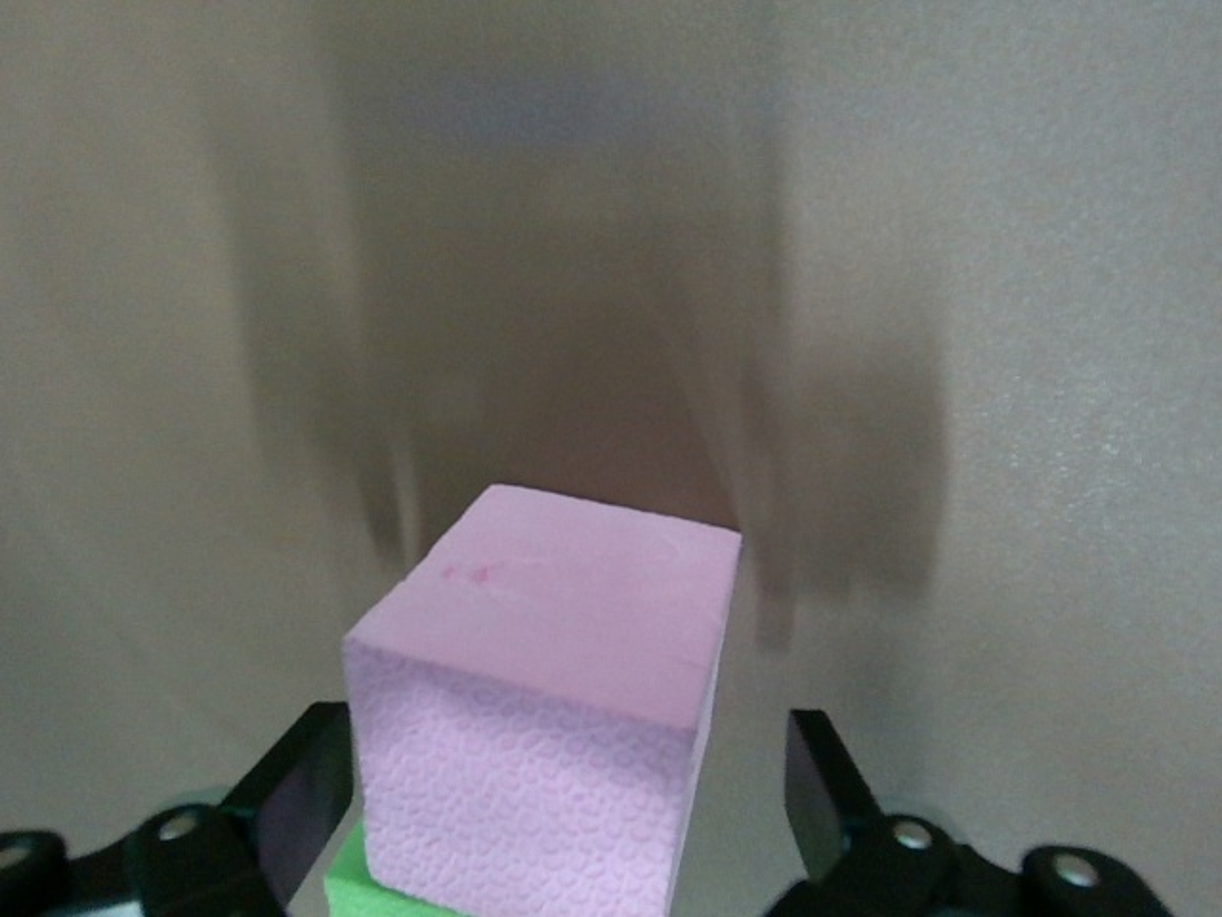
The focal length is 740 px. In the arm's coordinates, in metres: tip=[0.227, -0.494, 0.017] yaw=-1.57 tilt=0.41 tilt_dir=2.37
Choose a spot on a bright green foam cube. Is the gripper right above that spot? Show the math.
Bright green foam cube: at (363, 887)
Spot straight below the gripper: (570, 746)
Offset right in the image: about -0.032 m
Offset up in the image: about -0.013 m
Image right, in the arm's axes = (cos(yaw), sin(yaw)) = (cos(-1.57), sin(-1.57)) = (0.001, -1.000)
Image up, in the arm's axes = (-sin(yaw), cos(yaw)) = (1.000, 0.001)
Move = offset right * image right + offset up * image up = -0.032 * (0.001, -1.000) + (-0.013) * (1.000, 0.001) = (-0.013, 0.032) m
Goal = tip + move = (0.227, -0.494) + (-0.013, 0.032) = (0.214, -0.462) m
Length of the move = sqrt((-0.013)^2 + 0.032^2) = 0.035 m
Lined up (within 0.02 m)? 0.035 >= 0.02, so no
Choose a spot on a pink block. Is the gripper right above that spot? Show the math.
Pink block: at (531, 673)
Spot straight below the gripper: (570, 746)
Offset right in the image: about 0.008 m (measured in the arm's xy plane; from this camera angle, the point appears left of the landing spot)
Offset up in the image: about 0.046 m
Image right, in the arm's axes = (cos(yaw), sin(yaw)) = (cos(-1.57), sin(-1.57)) = (0.001, -1.000)
Image up, in the arm's axes = (-sin(yaw), cos(yaw)) = (1.000, 0.001)
Move = offset right * image right + offset up * image up = 0.008 * (0.001, -1.000) + 0.046 * (1.000, 0.001) = (0.046, -0.008) m
Goal = tip + move = (0.227, -0.494) + (0.046, -0.008) = (0.273, -0.502) m
Length of the move = sqrt(0.046^2 + (-0.008)^2) = 0.047 m
Lined up (within 0.02 m)? 0.047 >= 0.02, so no
